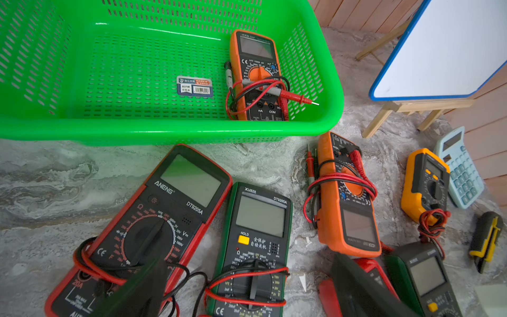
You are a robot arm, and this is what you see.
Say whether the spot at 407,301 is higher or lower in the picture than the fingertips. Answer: Lower.
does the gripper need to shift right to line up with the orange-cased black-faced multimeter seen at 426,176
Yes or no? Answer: yes
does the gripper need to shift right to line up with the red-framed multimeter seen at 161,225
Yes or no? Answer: no
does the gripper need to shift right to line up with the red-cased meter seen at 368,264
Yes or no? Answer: yes
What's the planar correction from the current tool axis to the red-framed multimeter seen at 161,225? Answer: 8.9 centimetres to the left; 4.7 centimetres down.
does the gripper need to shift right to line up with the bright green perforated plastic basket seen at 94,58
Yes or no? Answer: no
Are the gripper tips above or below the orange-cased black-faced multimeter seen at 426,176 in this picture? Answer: Below.
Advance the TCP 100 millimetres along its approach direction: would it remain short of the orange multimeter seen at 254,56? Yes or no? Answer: yes
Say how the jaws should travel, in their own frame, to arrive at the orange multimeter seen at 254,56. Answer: 0.8 centimetres to the right; 10.1 centimetres up; 26.3 centimetres forward.
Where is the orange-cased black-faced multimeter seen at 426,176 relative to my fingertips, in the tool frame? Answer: 32.7 centimetres to the right; 8.1 centimetres down; 21.7 centimetres forward.
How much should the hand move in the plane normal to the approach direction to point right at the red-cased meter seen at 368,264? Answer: 14.9 centimetres to the right; 11.8 centimetres down.
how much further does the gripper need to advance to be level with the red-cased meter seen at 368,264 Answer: About 8.0 centimetres.
